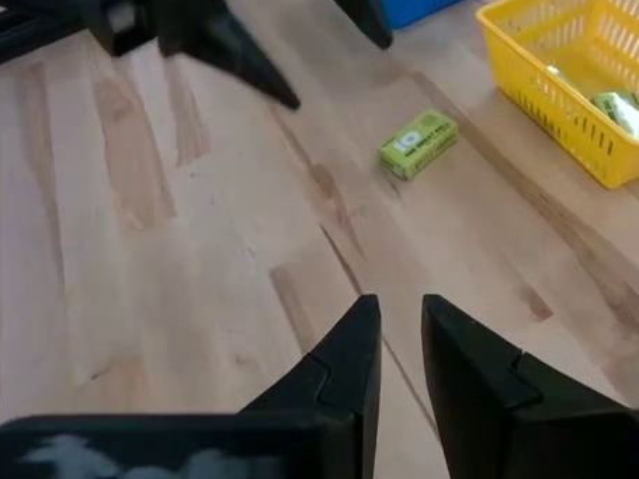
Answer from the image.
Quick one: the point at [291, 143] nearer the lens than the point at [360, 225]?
No.
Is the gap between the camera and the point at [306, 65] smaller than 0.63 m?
Yes.
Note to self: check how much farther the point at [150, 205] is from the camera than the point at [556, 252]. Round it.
0.10 m.
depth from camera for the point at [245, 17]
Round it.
0.48 m.
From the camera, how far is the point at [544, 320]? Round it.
0.23 m.
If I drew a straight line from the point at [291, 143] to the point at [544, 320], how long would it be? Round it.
0.22 m.
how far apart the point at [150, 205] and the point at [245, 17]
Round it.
0.24 m.
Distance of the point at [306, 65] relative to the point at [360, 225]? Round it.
0.18 m.
